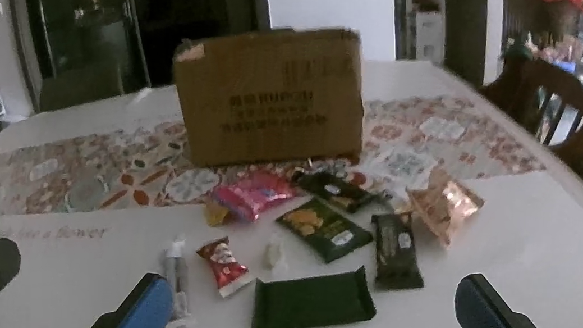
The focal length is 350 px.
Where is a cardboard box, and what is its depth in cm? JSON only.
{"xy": [272, 99], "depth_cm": 40.8}
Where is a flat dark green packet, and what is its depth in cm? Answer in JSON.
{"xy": [311, 301], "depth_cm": 25.3}
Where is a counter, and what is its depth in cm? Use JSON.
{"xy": [560, 263], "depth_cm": 25.5}
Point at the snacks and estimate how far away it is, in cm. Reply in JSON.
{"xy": [325, 228], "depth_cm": 31.9}
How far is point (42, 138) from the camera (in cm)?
68.1
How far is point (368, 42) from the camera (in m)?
1.59
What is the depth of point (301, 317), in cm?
24.3
